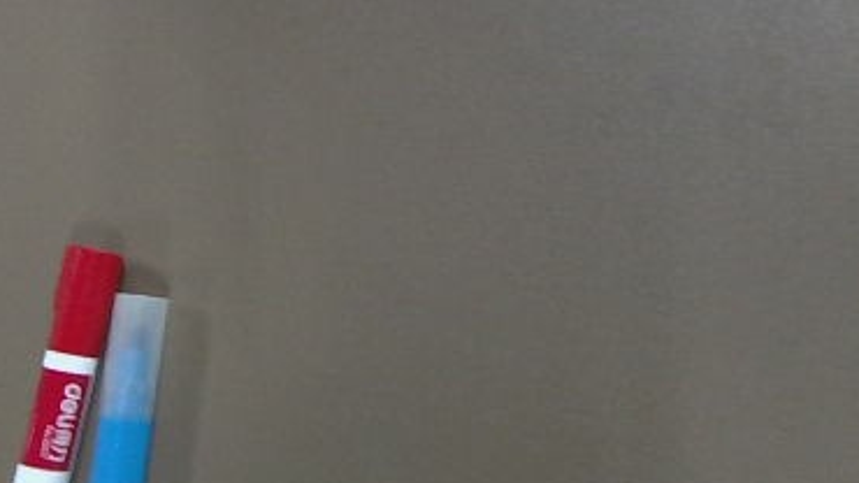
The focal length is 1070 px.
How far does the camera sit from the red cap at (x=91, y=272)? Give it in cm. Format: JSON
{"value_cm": 32.0}

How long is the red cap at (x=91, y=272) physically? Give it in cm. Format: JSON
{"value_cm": 3.2}

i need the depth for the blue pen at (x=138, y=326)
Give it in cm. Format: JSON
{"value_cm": 32.4}

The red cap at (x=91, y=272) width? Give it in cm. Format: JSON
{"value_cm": 1.6}

